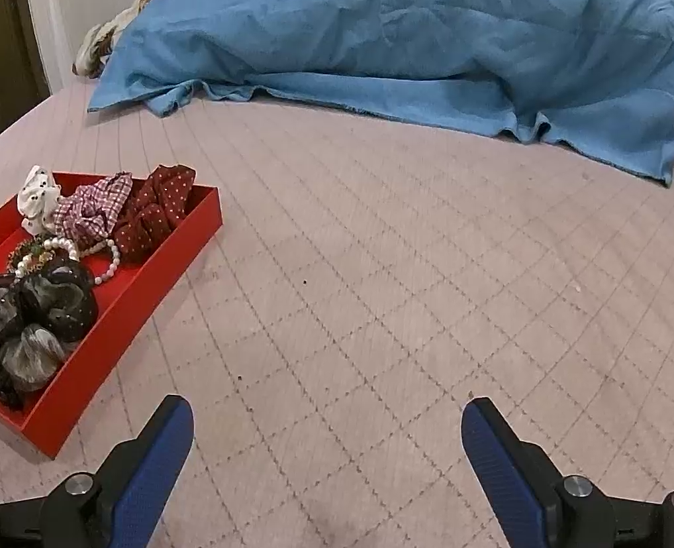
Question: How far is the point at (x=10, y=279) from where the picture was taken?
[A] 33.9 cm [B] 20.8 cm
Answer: B

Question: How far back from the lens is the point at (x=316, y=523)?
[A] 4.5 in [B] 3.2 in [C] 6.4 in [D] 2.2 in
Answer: C

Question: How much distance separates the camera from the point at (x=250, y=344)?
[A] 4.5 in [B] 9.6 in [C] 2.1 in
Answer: B

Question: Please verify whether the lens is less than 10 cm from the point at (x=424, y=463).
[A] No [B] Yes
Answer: A

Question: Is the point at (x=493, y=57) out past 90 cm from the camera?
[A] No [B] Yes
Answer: A

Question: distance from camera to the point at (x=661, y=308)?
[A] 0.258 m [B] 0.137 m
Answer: A

